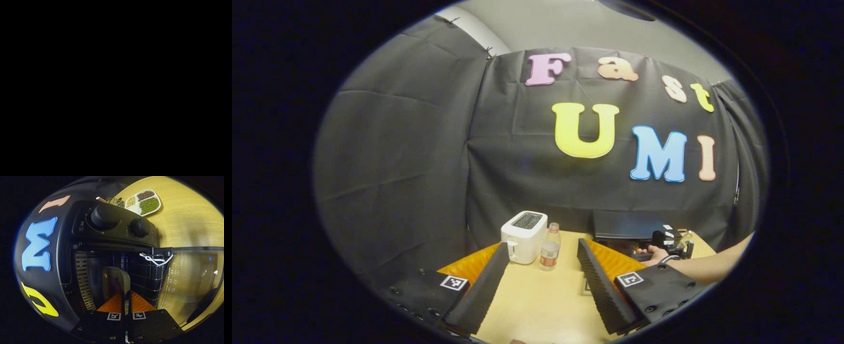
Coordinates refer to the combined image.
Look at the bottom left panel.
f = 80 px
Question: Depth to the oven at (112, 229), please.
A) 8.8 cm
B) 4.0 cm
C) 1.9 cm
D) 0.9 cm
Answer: A

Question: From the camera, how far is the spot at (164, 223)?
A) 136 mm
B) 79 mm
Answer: A

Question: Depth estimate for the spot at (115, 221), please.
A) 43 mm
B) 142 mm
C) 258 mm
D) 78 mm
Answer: D

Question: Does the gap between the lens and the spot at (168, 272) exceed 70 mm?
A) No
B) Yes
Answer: B

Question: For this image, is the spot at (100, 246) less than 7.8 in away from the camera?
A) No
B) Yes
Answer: B

